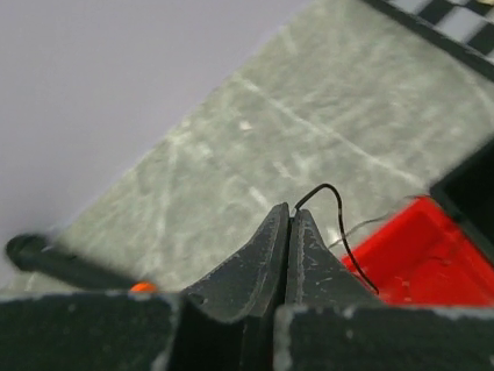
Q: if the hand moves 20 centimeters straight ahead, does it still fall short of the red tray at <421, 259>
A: No.
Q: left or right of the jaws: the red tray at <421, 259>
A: Pretty sure it's right.
